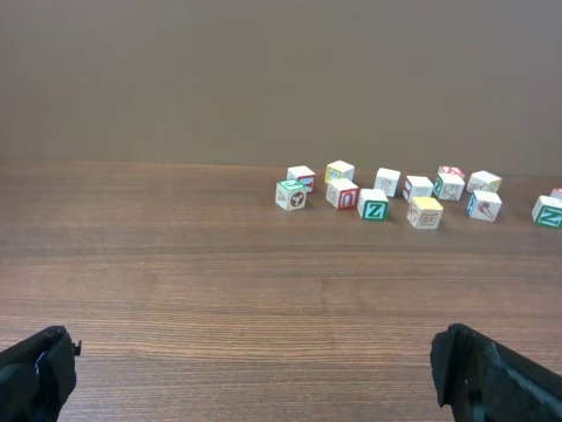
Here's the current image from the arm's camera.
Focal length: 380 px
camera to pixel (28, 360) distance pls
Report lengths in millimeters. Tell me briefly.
Roughly 75 millimetres.
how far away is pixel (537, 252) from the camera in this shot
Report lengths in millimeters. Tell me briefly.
457 millimetres or so.
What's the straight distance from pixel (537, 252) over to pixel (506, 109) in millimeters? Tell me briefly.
About 268 millimetres, straight-line.
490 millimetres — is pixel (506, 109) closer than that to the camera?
no
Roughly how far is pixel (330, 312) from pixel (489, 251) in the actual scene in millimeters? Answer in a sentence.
My estimate is 228 millimetres.
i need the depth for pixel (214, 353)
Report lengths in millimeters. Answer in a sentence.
It's about 297 millimetres away.
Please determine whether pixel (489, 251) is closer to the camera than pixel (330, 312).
no
